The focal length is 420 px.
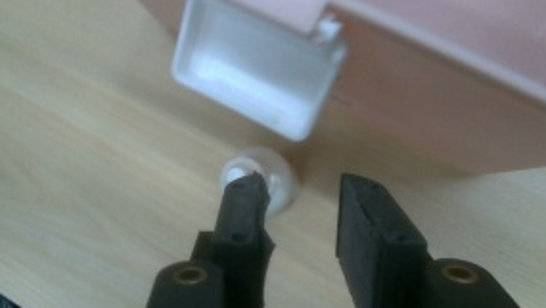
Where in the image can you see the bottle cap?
(265,169)

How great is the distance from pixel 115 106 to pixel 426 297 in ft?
0.647

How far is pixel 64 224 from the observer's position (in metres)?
0.222

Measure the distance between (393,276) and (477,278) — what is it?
0.53 inches

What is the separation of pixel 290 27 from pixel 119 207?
164 mm

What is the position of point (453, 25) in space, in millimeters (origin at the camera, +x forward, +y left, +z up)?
(206, -87, 62)

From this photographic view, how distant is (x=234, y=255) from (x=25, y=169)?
0.200 metres

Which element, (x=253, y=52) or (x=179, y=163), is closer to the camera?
(x=253, y=52)

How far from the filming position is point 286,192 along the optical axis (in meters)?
0.203

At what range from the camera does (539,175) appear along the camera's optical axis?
0.198 meters

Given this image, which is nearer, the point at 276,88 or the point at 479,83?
the point at 479,83

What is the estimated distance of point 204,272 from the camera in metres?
0.069

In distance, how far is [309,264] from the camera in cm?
20.9

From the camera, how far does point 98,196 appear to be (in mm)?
221

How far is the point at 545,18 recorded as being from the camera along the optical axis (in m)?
0.201

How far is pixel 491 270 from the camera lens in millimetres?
199

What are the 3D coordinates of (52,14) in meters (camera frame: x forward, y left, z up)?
(0.229, 0.121, 0.077)

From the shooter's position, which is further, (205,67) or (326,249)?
(326,249)

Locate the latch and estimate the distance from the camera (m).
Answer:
(261,66), 0.113 m
